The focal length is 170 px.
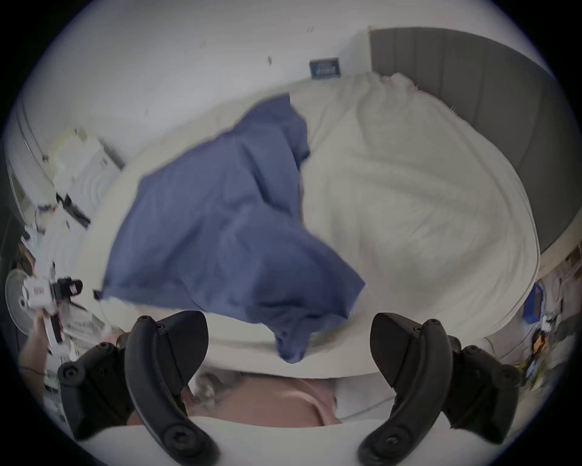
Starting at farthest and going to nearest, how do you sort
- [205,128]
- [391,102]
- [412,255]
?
[205,128], [391,102], [412,255]

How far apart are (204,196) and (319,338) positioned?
1.024 feet

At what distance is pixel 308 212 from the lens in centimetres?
22.6

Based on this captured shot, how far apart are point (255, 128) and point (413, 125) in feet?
1.177

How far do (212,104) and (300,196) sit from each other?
44.91 inches

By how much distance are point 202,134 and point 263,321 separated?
0.670 m

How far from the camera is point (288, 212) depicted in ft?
0.772

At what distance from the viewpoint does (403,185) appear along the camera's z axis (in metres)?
0.202

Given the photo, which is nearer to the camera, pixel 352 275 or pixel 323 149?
pixel 352 275

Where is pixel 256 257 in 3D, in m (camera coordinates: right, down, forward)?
(-0.042, 0.030, 0.209)

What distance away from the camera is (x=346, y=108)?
1.132ft

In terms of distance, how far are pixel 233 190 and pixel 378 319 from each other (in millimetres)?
281

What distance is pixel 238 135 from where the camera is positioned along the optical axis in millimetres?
368

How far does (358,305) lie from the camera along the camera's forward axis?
6.20 inches

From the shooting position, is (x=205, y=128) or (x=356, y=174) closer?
(x=356, y=174)

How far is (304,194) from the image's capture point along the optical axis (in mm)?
243

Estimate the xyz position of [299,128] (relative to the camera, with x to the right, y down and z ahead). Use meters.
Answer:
(0.018, -0.228, 0.330)

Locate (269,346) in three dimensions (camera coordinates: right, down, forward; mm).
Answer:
(-24, 128, 168)

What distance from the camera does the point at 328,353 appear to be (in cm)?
14.6

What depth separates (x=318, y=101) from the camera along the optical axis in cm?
41.3

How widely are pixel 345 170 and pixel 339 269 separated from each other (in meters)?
0.154

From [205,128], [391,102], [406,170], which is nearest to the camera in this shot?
[406,170]

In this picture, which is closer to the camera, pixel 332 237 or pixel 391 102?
pixel 332 237
